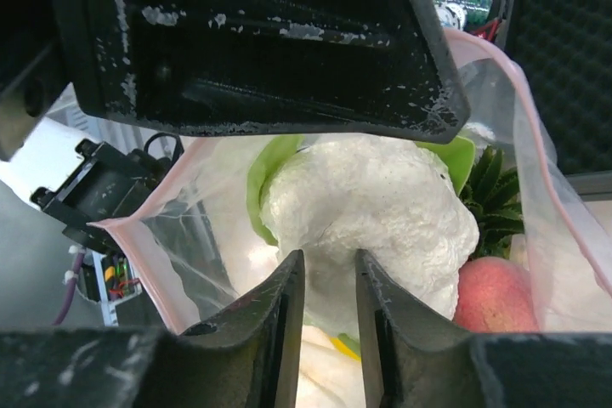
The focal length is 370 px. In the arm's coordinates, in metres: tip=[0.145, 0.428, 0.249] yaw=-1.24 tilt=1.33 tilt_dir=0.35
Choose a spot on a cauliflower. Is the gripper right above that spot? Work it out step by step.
Cauliflower: pixel (362, 195)
Going straight down, the gripper lands at: (332, 261)
Error right in the picture ≈ 0.013 m
Error up in the picture ≈ 0.024 m
Picture right, in the arm's axes = (cos(yaw), sin(yaw)) = (cos(-1.24), sin(-1.24)) = (0.325, -0.946)
Picture up, in the arm's axes = (-sin(yaw), cos(yaw)) = (0.946, 0.325)
Move = error right * picture right + error up * picture up = 0.013 * (0.325, -0.946) + 0.024 * (0.946, 0.325) = (0.027, -0.004) m
Goal = tip + move = (0.145, 0.428) + (0.027, -0.004) = (0.172, 0.424) m
Distance to move = sqrt(0.027^2 + (-0.004)^2) = 0.027 m
Lined up (within 0.02 m)? 0.027 >= 0.02, so no
